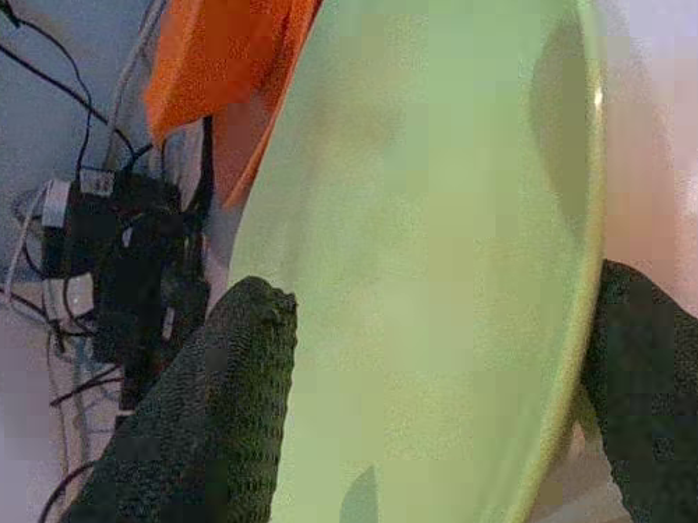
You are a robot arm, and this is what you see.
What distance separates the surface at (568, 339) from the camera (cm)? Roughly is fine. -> 8 centimetres.
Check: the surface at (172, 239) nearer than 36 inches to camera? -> Yes.
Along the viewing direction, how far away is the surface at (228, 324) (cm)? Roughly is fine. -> 8 centimetres.
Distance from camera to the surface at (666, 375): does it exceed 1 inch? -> Yes.
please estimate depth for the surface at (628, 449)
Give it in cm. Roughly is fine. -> 8 centimetres.
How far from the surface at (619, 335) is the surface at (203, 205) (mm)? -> 459 millimetres.
